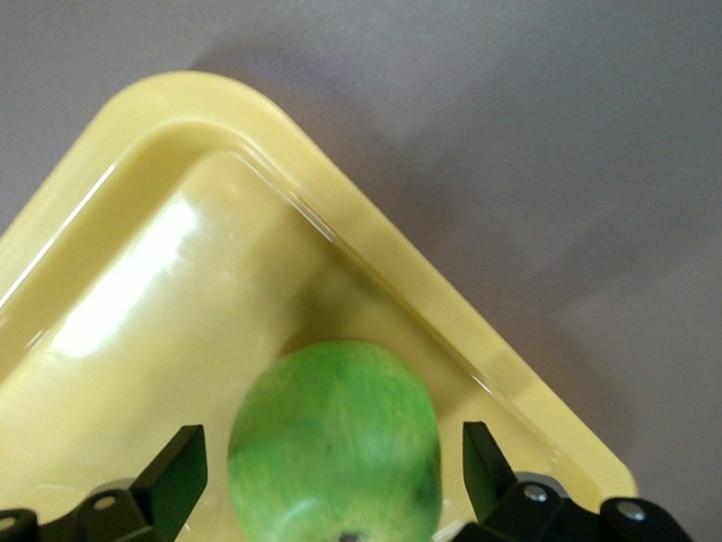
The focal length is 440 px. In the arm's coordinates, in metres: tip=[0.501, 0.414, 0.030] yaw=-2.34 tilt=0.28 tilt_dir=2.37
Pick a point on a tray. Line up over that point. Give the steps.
Tray: at (194, 243)
Going straight down, the gripper lands at: (334, 431)
Error right in the image ≈ -0.051 m
Error up in the image ≈ 0.067 m
Image right, in the arm's axes = (cos(yaw), sin(yaw)) = (cos(-2.34), sin(-2.34)) = (-0.696, -0.718)
Image up, in the arm's axes = (-sin(yaw), cos(yaw)) = (0.718, -0.696)
Move = error right × image right + error up × image up = -0.051 × (-0.696, -0.718) + 0.067 × (0.718, -0.696) = (0.084, -0.010) m
Target = tip + move = (0.501, 0.414) + (0.084, -0.010) = (0.585, 0.404) m
Distance to move = √(0.084² + (-0.010)²) = 0.085 m
Lined up already (within 0.02 m)? 0.085 ≥ 0.02, so no
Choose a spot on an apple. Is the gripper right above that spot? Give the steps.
Apple: at (334, 454)
Going straight down, the gripper lands at: (334, 431)
Error right in the image ≈ 0.002 m
Error up in the image ≈ 0.019 m, ignoring height (the point only appears below the landing spot because of the viewpoint)
Image right, in the arm's axes = (cos(yaw), sin(yaw)) = (cos(-2.34), sin(-2.34)) = (-0.696, -0.718)
Image up, in the arm's axes = (-sin(yaw), cos(yaw)) = (0.718, -0.696)
Move = error right × image right + error up × image up = 0.002 × (-0.696, -0.718) + 0.019 × (0.718, -0.696) = (0.012, -0.015) m
Target = tip + move = (0.501, 0.414) + (0.012, -0.015) = (0.513, 0.399) m
Distance to move = √(0.012² + (-0.015)²) = 0.019 m
Lined up (within 0.02 m)? 0.019 < 0.02, so yes
